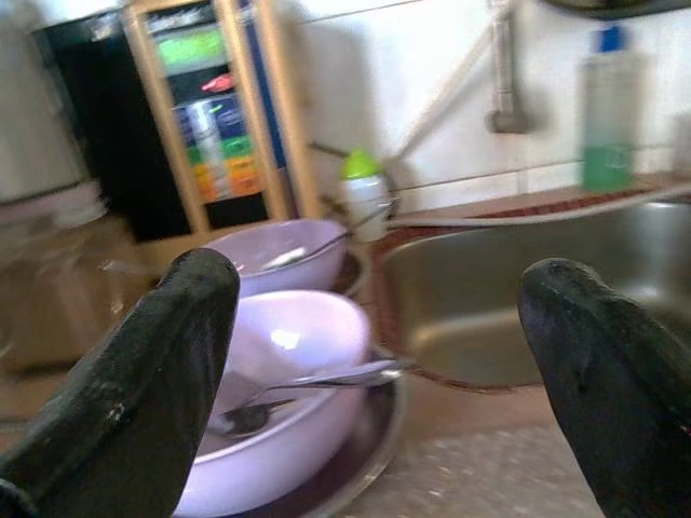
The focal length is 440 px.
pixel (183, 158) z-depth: 0.445 meters
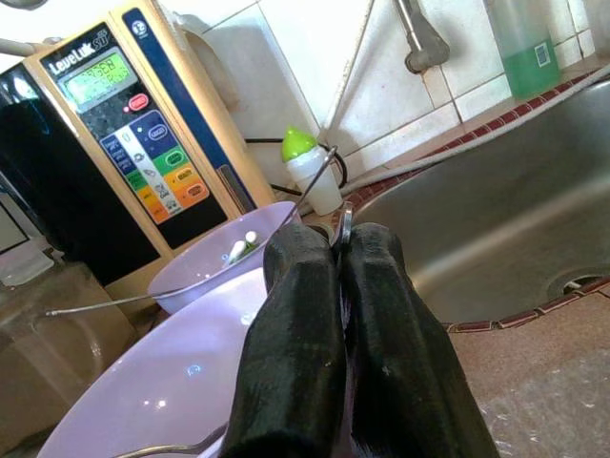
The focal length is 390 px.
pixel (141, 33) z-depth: 0.357 meters
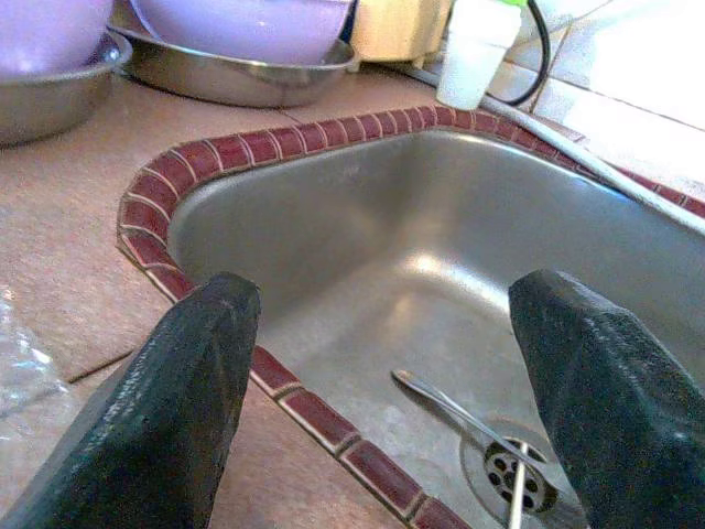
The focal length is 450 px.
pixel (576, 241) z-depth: 0.358 meters
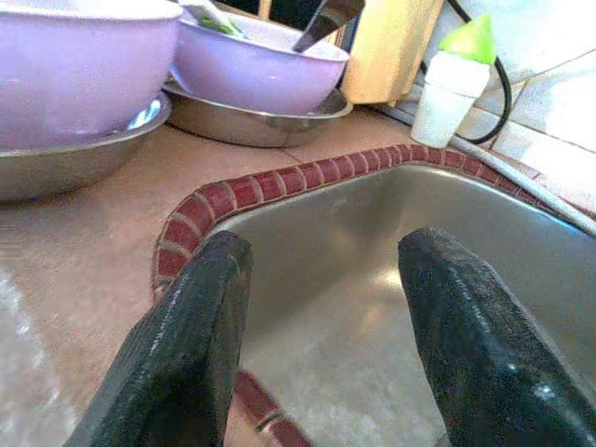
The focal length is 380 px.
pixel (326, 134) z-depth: 0.316 meters
